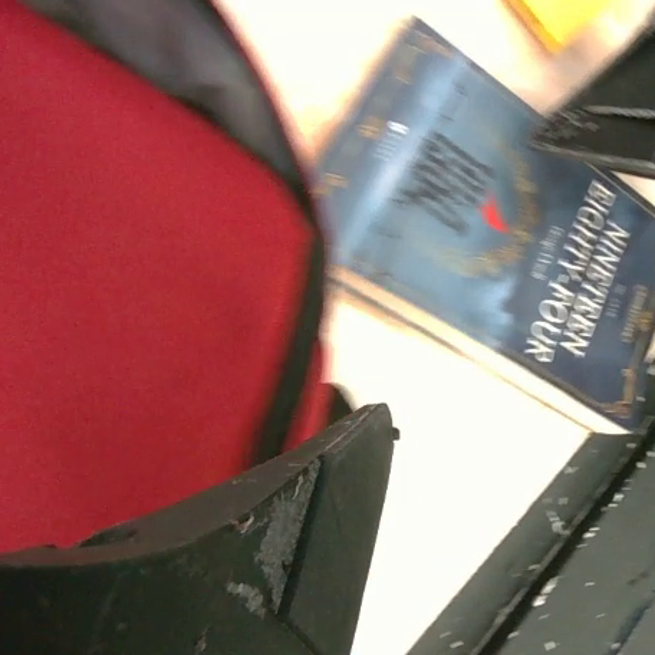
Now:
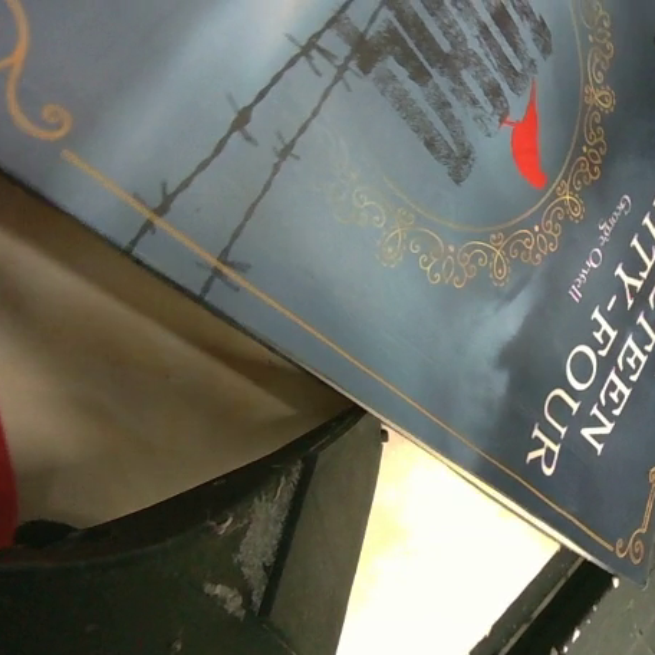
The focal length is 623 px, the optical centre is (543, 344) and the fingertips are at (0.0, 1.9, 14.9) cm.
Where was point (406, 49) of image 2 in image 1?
[430, 192]
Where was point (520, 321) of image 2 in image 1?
[508, 290]
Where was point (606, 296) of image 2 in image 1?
[556, 275]
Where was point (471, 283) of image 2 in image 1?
[478, 275]
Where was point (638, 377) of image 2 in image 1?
[598, 316]
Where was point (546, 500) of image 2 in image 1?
[549, 375]
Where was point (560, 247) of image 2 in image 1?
[522, 255]
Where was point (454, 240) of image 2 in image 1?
[466, 258]
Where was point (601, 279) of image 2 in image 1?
[551, 267]
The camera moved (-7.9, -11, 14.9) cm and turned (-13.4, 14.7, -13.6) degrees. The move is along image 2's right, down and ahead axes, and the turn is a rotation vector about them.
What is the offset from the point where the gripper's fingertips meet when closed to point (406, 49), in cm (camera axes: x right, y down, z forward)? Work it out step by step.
Match in image 1: (430, 192)
Lens distortion: small
With the camera's turn undone = (430, 192) rotated by (13.4, -14.7, 13.6) degrees = (300, -44)
Parallax in x = 300 - 406 = -106 px
Pixels from centre = 300 - 543 = -243 px
Depth = (focal length * move right - pixels from centre * move ahead) / parallax = (623 * (-7.9) - (-243) * 14.9) / (-106) = (-4921.7 - (-3620.7)) / (-106) = -1301 / (-106) = 12.3 cm
Right of the camera = (x - centre x) * depth / focal length = (406 - 543) * 12.3 / 623 = -2.7 cm
Down from the camera = (y - centre y) * depth / focal length = (49 - 344) * 12.3 / 623 = -5.8 cm
Offset = (right, down, depth) - fingertips = (-2.7, -5.8, 12.3) - (0.0, 1.9, 14.9) = (-2.7, -7.7, -2.6) cm
Between the fingers? no
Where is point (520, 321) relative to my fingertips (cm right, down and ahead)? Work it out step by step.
Match in image 1: (508, 290)
Lens distortion: small
With the camera's turn undone = (508, 290) rotated by (13.4, -14.7, 13.6) degrees = (370, 104)
Parallax in y = 104 - 321 = -217 px
Pixels from centre = 104 - 344 = -240 px
Depth = (focal length * move down - pixels from centre * move ahead) / parallax = (623 * (-11) - (-240) * 14.9) / (-217) = (-6853 - (-3576)) / (-217) = -3277 / (-217) = 15.1 cm
Right of the camera = (x - centre x) * depth / focal length = (520 - 543) * 15.1 / 623 = -0.6 cm
Down from the camera = (y - centre y) * depth / focal length = (321 - 344) * 15.1 / 623 = -0.6 cm
Offset = (right, down, depth) - fingertips = (-0.6, -0.6, 15.1) - (0.0, 1.9, 14.9) = (-0.6, -2.5, 0.2) cm
Between the fingers? no
